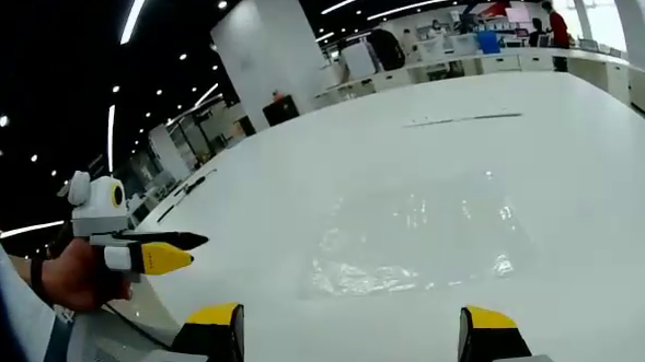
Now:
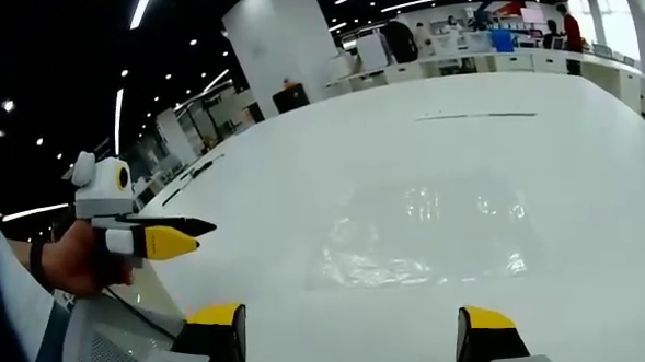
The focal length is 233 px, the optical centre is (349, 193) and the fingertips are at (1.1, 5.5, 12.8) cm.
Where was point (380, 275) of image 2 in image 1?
[369, 282]
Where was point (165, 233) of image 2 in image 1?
[161, 249]
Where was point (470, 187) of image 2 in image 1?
[458, 191]
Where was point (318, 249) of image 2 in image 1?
[308, 260]
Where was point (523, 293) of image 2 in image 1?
[514, 293]
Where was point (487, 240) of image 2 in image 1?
[476, 243]
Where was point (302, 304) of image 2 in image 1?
[295, 313]
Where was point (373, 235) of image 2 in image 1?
[363, 243]
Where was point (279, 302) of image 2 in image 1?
[273, 311]
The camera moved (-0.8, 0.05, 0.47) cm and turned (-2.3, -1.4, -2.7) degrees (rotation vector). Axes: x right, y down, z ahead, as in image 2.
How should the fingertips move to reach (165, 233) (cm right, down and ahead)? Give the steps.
Same point in image 1: (161, 249)
Lens distortion: too large to triangulate
Depth ≈ 15.4 cm
Right of the camera ≈ -16.0 cm
Down from the camera ≈ 3.5 cm
From the fingertips = (right, down, depth) - fingertips = (-16.0, 3.5, 15.4) - (1.1, 5.5, 12.8) = (-17.1, -2.0, 2.6) cm
Between the fingers? no
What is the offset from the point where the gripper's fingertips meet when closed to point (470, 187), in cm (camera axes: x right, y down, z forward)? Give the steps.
Same point in image 1: (458, 191)
Lens distortion: small
Without the rotation = (458, 191) rotated by (2.3, 1.4, 2.7) degrees = (465, 187)
Disparity in x = 465 - 470 = -5 px, too small to triangulate
Depth ≈ 26.8 cm
Right of the camera ≈ 15.4 cm
Down from the camera ≈ -0.8 cm
From the fingertips = (right, down, depth) - fingertips = (15.4, -0.8, 26.8) - (1.1, 5.5, 12.8) = (14.3, -6.3, 14.0) cm
Between the fingers? no
